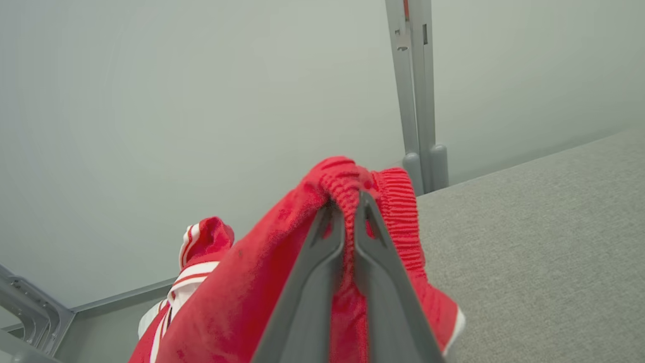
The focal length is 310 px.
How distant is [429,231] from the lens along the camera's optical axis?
350mm

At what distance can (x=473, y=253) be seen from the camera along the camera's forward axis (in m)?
0.308

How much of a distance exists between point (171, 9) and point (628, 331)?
0.661 m

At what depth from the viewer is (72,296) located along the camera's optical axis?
814 mm

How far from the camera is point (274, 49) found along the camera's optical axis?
533 millimetres

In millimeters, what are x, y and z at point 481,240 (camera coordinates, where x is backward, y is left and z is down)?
(-319, -169, 63)

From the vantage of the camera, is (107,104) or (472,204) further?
(107,104)

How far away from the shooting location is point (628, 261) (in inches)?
10.08

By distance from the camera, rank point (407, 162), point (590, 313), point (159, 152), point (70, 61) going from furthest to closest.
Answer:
point (407, 162) > point (159, 152) > point (70, 61) > point (590, 313)

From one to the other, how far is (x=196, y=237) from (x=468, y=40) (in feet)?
1.869

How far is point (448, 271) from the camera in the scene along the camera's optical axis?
301 mm

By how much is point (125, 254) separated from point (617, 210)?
0.918m

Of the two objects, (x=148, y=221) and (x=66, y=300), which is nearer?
(x=148, y=221)

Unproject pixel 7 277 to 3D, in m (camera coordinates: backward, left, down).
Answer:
(-0.703, 0.723, 0.220)

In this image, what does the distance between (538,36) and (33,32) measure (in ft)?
2.854

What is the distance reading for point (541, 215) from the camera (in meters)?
0.323

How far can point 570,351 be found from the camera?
0.219 m
